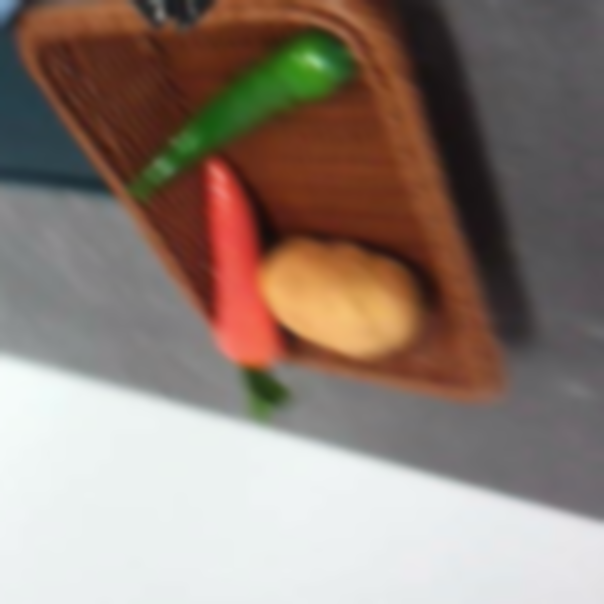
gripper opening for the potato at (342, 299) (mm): 60
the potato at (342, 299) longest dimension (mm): 96
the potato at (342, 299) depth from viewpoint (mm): 473
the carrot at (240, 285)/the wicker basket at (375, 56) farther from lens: carrot
